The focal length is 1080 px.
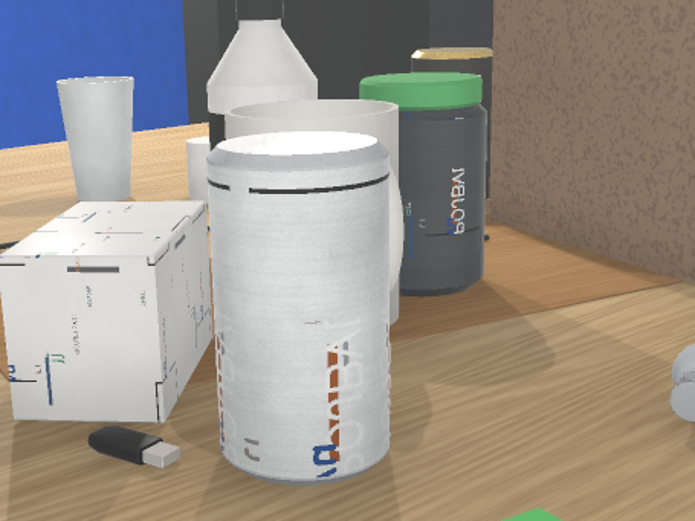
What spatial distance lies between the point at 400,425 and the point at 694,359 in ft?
0.40

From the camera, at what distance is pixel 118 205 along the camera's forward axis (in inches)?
20.88

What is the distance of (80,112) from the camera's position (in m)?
0.90

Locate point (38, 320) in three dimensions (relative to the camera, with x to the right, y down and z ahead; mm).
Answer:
(-128, 25, 439)

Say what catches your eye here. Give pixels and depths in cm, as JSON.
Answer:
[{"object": "plug", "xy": [133, 446], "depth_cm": 41.0}, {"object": "jar", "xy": [439, 177], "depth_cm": 60.3}, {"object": "box", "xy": [107, 310], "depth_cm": 43.6}]

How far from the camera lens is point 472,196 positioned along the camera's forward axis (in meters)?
0.62

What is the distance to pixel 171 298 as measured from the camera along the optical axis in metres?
0.46

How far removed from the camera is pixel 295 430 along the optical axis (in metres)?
0.38

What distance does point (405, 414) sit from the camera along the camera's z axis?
18.06 inches

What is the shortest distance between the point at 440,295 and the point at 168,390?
0.22 meters

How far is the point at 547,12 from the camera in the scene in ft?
2.40

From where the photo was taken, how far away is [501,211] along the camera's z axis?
80.5 centimetres

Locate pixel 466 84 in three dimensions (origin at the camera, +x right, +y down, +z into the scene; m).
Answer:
(0.065, -0.096, 0.602)
